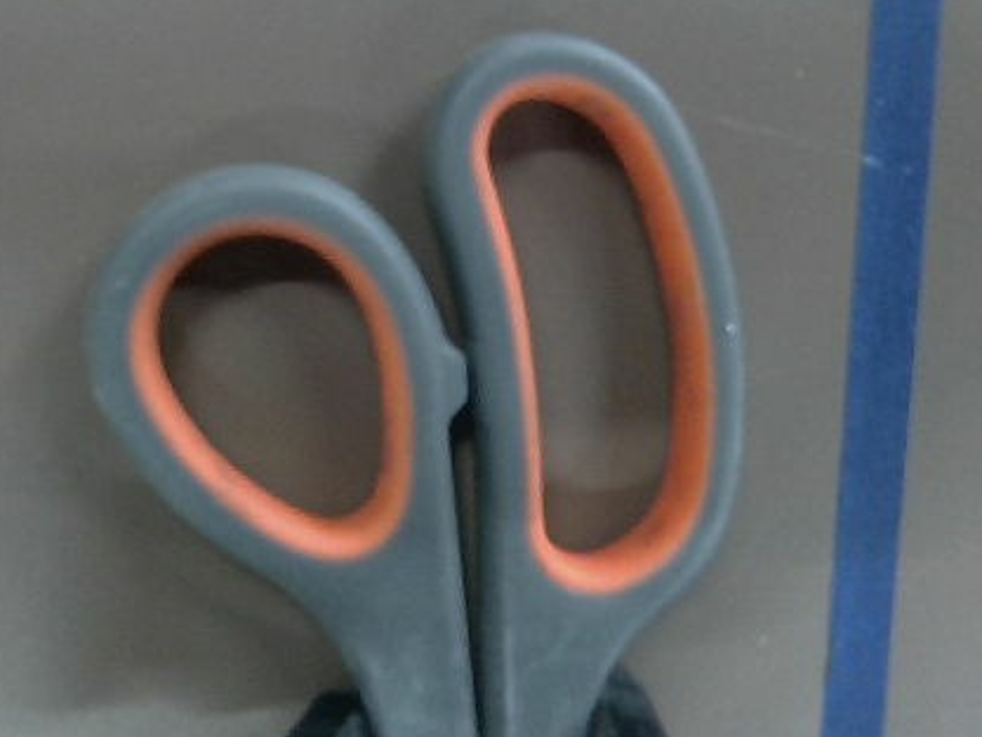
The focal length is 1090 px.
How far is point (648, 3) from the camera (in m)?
0.140
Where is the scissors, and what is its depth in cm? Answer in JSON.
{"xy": [481, 700], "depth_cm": 14.0}
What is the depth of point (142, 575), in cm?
14.2
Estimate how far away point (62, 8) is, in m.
0.130
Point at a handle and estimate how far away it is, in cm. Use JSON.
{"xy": [571, 606], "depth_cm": 13.8}
